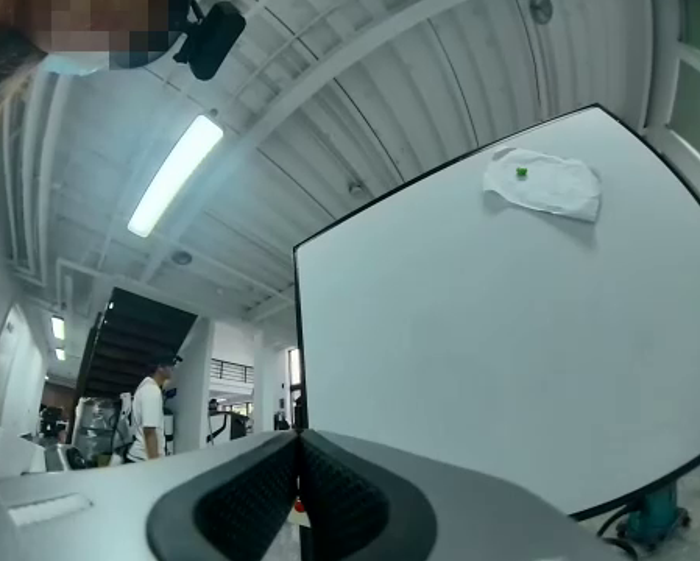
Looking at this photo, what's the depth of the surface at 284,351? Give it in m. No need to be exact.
Approximately 3.24 m.
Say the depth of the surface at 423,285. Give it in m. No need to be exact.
About 0.54 m.
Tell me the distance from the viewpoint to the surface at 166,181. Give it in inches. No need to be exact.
I'd estimate 45 in.
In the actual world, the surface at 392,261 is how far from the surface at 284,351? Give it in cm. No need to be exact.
303 cm
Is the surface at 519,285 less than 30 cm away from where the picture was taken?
nope
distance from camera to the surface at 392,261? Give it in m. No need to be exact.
Roughly 0.61 m.
